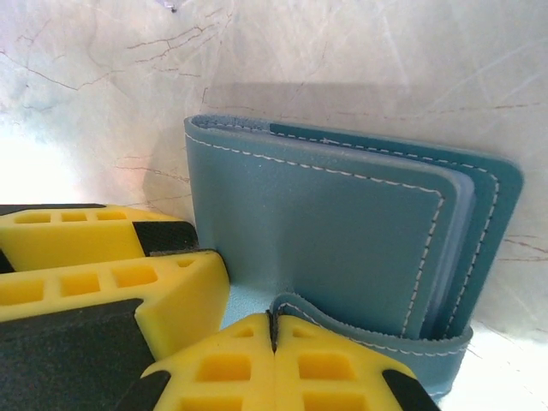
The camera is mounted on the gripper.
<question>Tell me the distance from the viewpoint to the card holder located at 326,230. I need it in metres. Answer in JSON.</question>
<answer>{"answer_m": 0.079}</answer>
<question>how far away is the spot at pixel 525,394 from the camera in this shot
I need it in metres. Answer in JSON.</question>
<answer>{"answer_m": 0.090}</answer>
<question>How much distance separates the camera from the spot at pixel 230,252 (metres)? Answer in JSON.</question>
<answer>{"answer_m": 0.102}</answer>
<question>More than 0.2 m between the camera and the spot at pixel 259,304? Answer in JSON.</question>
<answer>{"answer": false}</answer>
